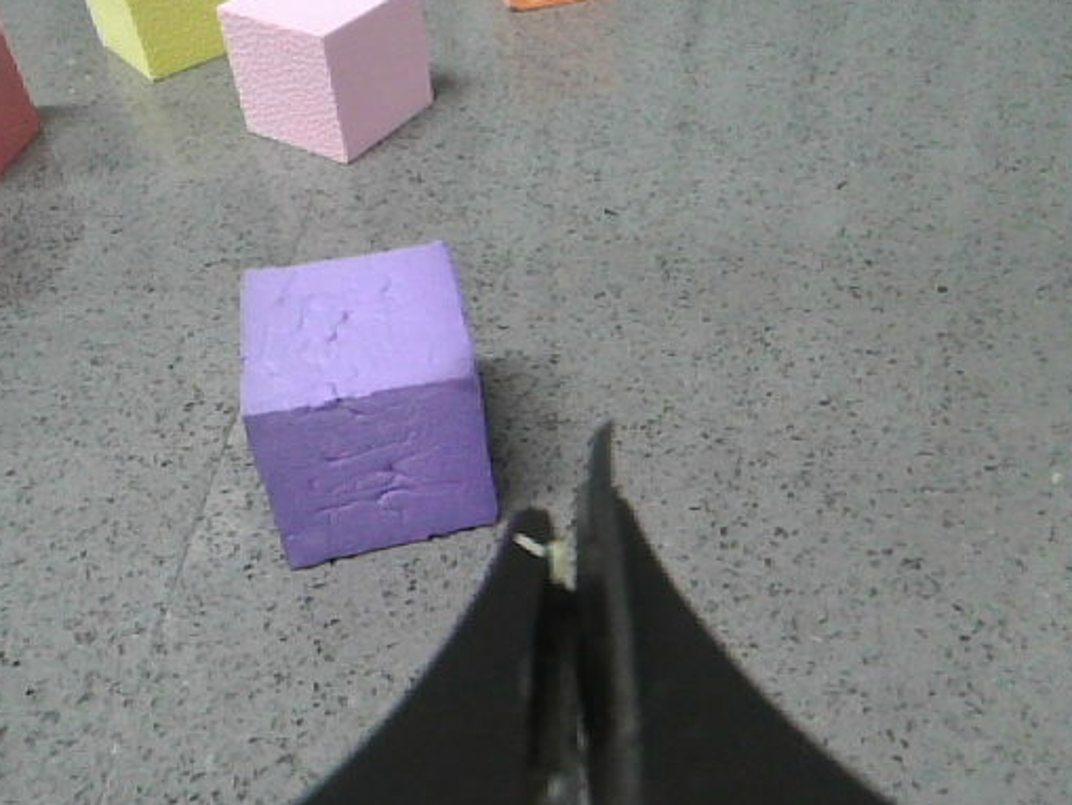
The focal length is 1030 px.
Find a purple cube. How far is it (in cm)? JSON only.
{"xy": [361, 386], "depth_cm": 25.8}
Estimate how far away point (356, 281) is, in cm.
29.0
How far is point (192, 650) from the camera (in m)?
0.27
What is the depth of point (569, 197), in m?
0.42
